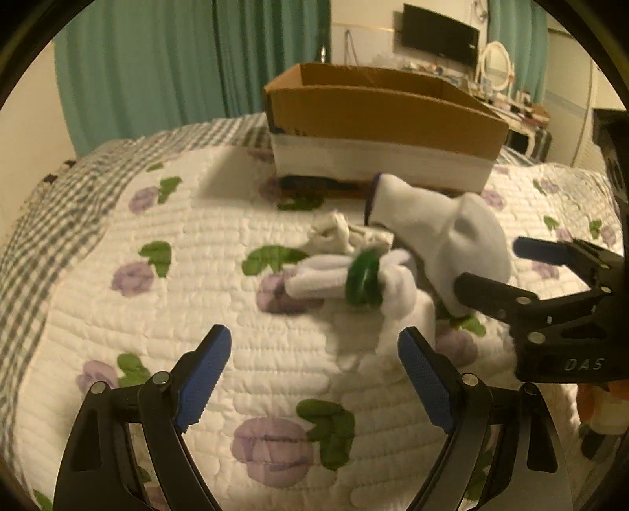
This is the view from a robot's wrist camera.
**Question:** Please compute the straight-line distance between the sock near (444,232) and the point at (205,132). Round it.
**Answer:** 0.38 m

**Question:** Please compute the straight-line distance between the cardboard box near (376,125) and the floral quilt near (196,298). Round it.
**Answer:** 0.18 m

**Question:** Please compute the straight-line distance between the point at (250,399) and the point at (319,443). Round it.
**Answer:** 0.04 m

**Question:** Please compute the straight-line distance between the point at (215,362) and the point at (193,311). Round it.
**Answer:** 0.07 m

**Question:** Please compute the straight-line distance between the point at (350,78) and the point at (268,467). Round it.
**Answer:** 0.39 m

